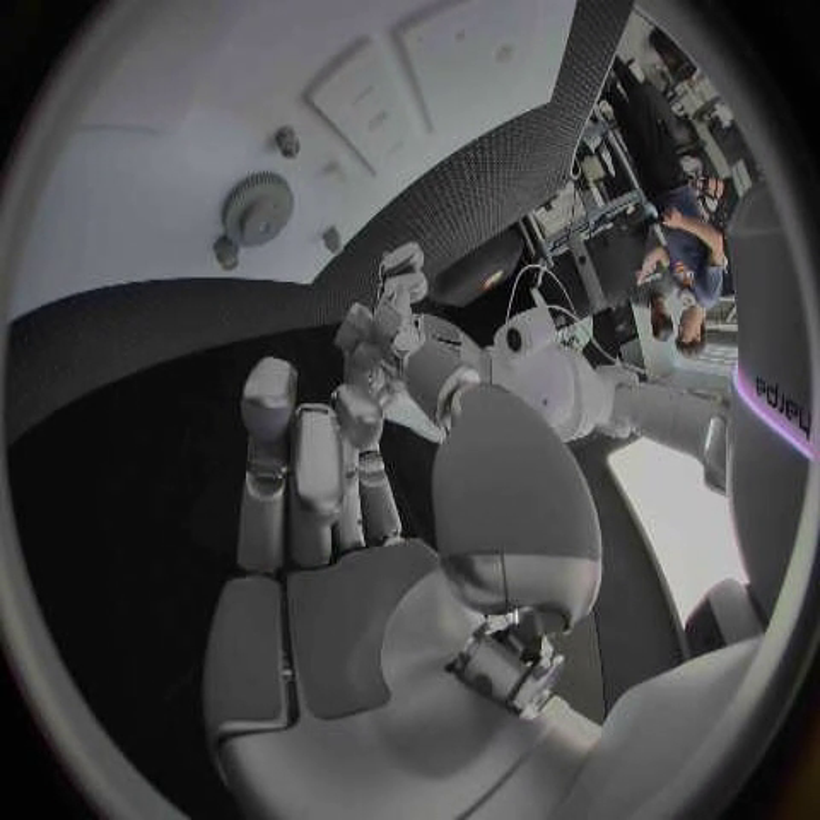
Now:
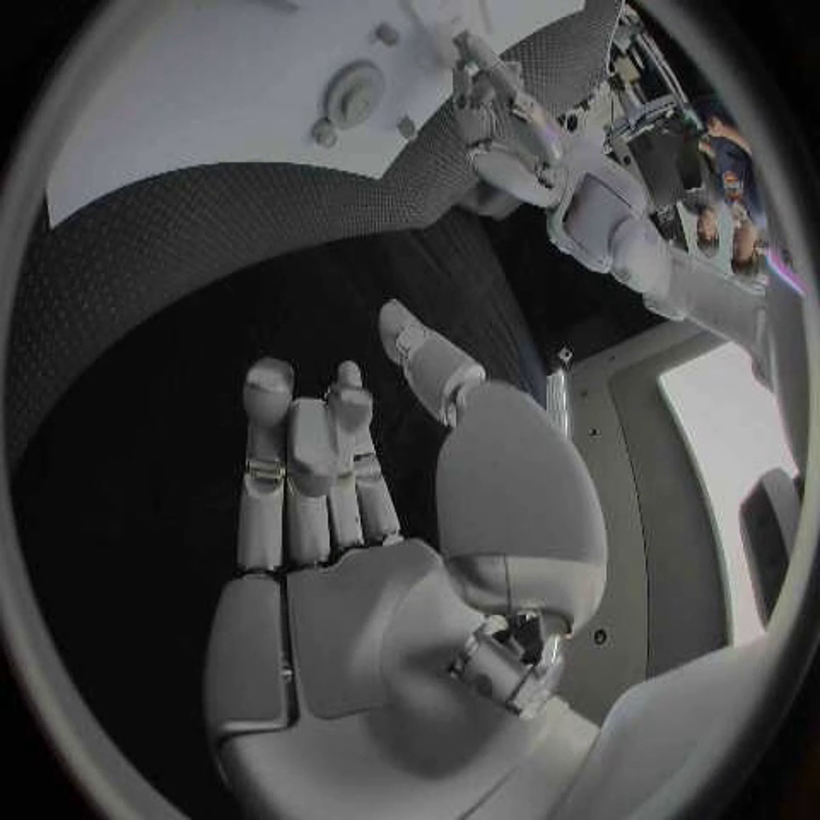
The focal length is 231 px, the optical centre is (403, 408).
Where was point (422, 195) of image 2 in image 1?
[366, 294]
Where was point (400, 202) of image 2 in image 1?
[340, 301]
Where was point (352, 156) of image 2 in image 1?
[272, 266]
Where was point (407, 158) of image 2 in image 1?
[342, 262]
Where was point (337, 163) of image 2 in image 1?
[254, 273]
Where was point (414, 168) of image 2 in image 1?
[352, 271]
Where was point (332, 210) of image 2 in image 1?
[258, 312]
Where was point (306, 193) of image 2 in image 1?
[223, 300]
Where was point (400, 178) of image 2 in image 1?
[337, 281]
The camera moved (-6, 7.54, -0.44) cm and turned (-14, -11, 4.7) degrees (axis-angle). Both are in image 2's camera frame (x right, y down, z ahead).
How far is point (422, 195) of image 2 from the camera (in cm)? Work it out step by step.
Match in image 1: (366, 294)
Lens distortion: too large to triangulate
Depth ≈ 45.4 cm
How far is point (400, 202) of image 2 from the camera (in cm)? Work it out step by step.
Match in image 1: (340, 301)
Lens distortion: too large to triangulate
Depth ≈ 42.2 cm
